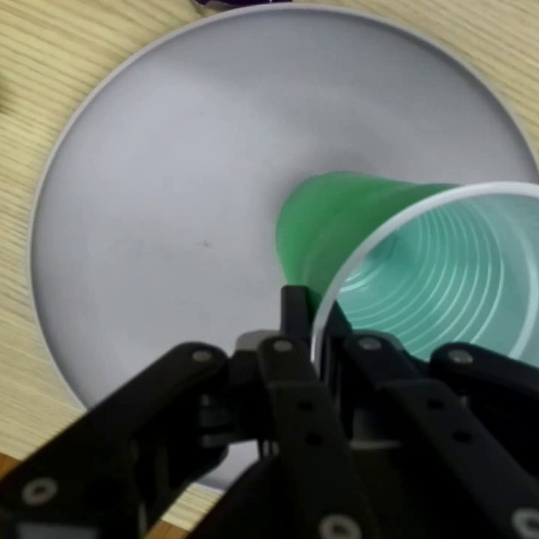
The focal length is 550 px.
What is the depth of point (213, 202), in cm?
28.2
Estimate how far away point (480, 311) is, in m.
0.190
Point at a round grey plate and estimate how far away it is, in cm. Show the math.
Location: (290, 92)
Edges: (31, 287), (450, 55)
Apparent size = √((450 - 31)² + (287 - 55)²) = 479 px
True size ≈ 23.7 cm
Distance from the camera = focal length · true size / apparent size = 550 · 23.7 / 479 = 27.2 cm
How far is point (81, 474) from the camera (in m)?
0.090
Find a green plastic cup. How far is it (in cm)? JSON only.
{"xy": [483, 264], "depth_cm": 19.1}
